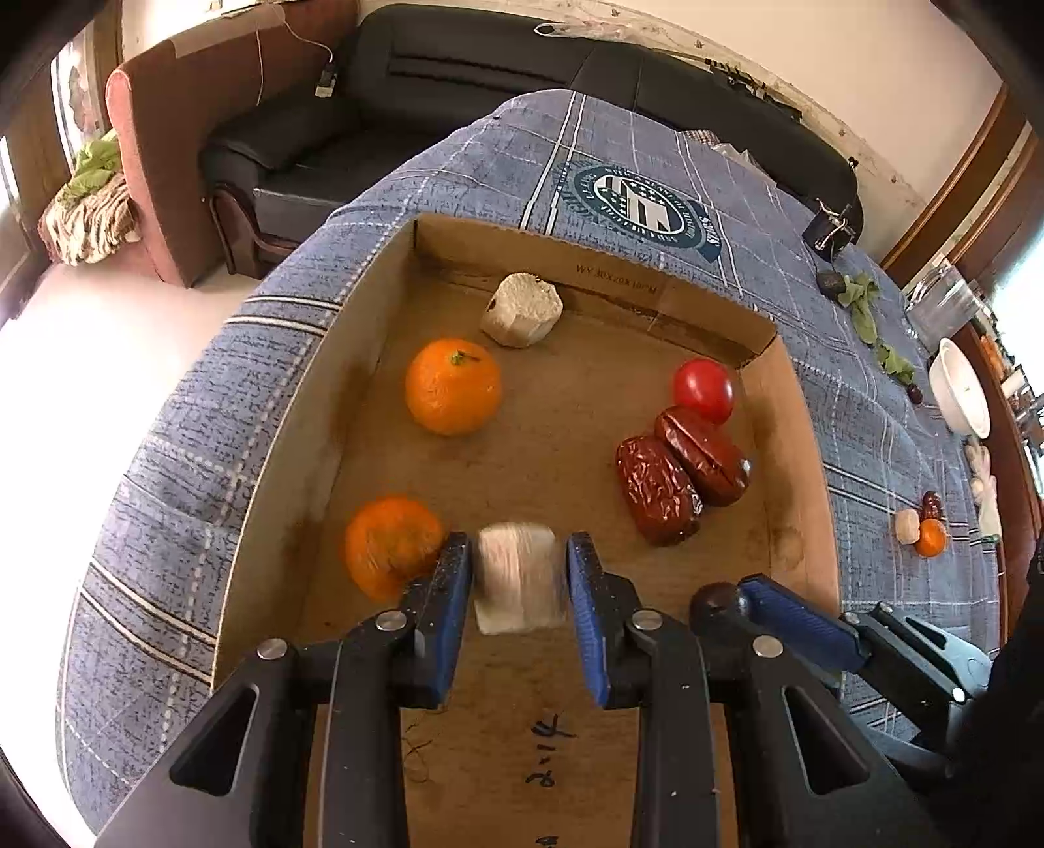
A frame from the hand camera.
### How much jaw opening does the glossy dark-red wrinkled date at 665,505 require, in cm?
roughly 2.4 centimeters

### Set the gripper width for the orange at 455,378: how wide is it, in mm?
roughly 34 millimeters

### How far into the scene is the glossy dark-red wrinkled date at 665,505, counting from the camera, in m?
roughly 0.135 meters

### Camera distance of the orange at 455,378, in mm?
roughly 132 millimeters

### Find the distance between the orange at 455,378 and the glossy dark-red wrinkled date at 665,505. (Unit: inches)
roughly 3.4 inches

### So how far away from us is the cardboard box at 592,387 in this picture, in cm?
roughly 17.8 centimeters

